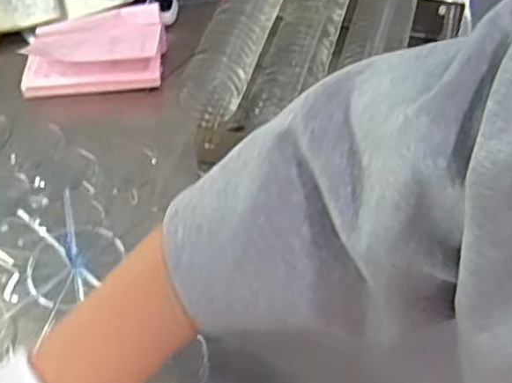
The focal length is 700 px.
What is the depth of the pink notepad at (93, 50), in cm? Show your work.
Edges: (26, 57), (166, 44)
True size ≈ 18.6 cm
Size in the image = √((166 - 26)² + (57 - 44)²) = 141 px
Distance from the camera = focal length · true size / size in the image = 700 · 18.6 / 141 = 92.3 cm
